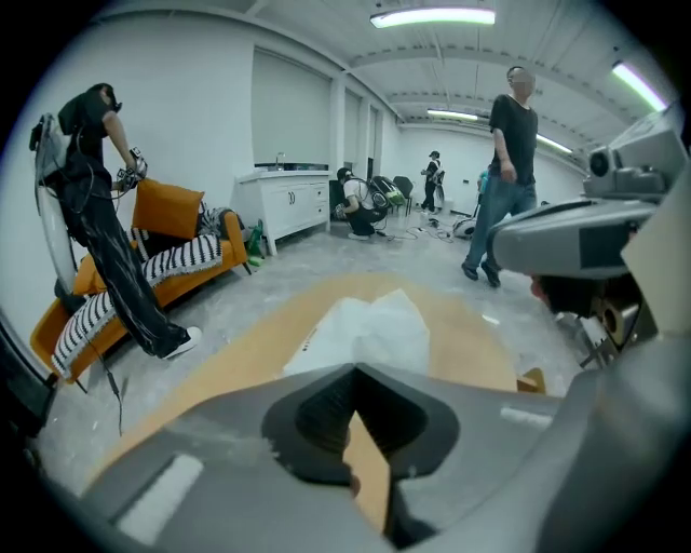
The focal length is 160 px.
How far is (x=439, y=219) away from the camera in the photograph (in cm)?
319.6

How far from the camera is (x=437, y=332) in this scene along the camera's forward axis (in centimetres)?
28.4

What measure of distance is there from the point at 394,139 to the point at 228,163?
440.8 centimetres

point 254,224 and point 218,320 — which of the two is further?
point 254,224

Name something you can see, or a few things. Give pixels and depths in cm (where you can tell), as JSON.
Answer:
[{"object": "orange sofa", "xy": [200, 279], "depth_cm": 85.5}, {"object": "white cabinet", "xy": [286, 199], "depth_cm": 145.6}, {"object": "packet", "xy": [367, 328]}]

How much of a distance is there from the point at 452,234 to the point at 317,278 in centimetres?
229.8

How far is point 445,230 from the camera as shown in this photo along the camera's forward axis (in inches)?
98.99

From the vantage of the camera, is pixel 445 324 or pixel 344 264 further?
pixel 344 264

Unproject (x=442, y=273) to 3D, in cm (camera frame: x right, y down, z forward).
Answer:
(81.1, -5.8, 132.8)

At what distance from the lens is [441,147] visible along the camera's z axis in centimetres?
340.6

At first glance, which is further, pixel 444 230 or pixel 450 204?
pixel 450 204

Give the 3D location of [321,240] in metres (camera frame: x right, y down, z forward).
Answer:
(-0.343, -0.478, 1.896)

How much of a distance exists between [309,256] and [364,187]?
3.095 ft

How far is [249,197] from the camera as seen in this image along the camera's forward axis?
1.312m

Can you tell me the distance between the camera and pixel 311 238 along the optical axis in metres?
1.945

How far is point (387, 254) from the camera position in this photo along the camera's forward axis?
1.606m

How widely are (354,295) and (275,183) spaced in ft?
4.812

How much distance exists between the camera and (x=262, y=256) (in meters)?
1.516
